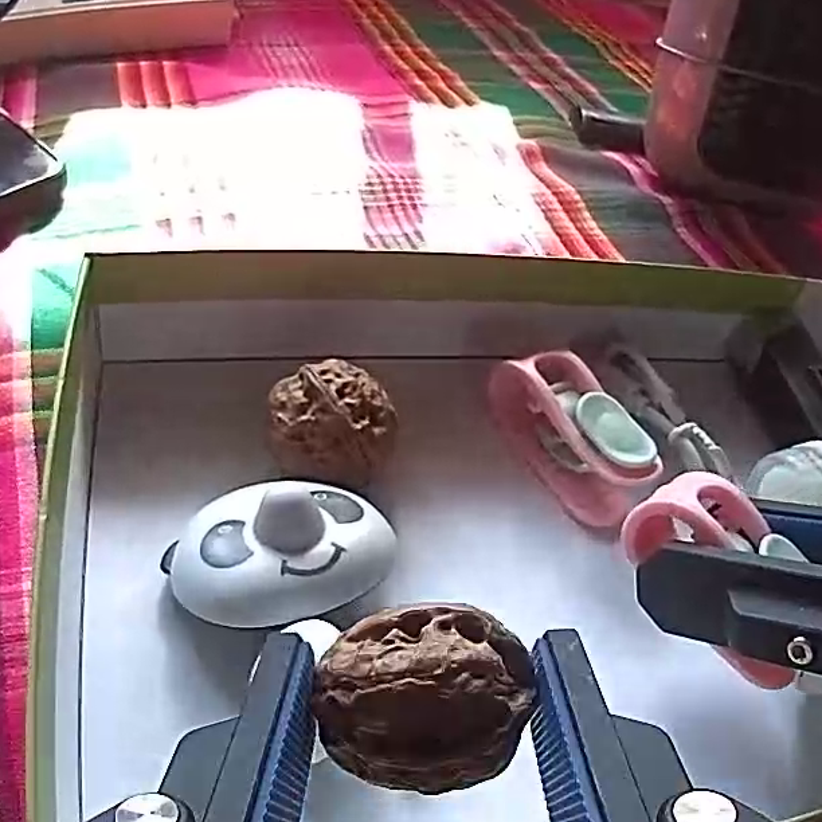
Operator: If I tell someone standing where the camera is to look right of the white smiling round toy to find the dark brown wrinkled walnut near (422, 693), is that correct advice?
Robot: Yes
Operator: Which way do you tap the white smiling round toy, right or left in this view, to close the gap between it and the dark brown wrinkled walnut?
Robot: Right
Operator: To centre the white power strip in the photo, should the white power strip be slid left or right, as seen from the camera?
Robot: Right
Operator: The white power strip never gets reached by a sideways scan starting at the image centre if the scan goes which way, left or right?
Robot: Right
